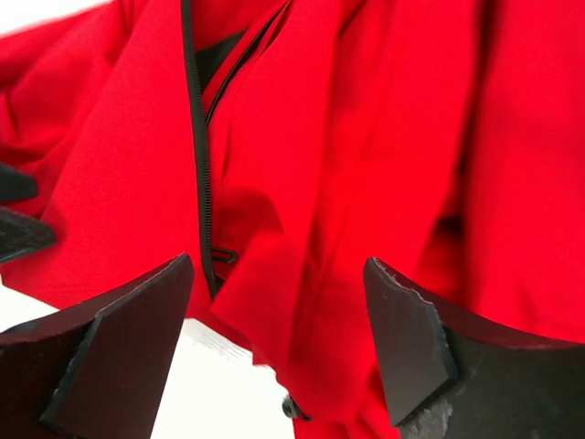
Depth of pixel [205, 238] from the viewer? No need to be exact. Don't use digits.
One hundred ninety millimetres.
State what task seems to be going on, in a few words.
Handling a red garment
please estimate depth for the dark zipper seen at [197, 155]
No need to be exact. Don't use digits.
One hundred ninety-three millimetres.
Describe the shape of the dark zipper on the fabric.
It is a long, thin, slightly curved strip.
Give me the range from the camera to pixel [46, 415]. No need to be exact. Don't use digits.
Sixty-five millimetres.
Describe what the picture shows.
A rumpled red garment with a black zipper lies on a white surface, with dark gripper fingers at the bottom of the view and part of another dark gripper-like object at the left edge.
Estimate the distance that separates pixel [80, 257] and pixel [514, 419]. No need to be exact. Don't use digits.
Two hundred nineteen millimetres.
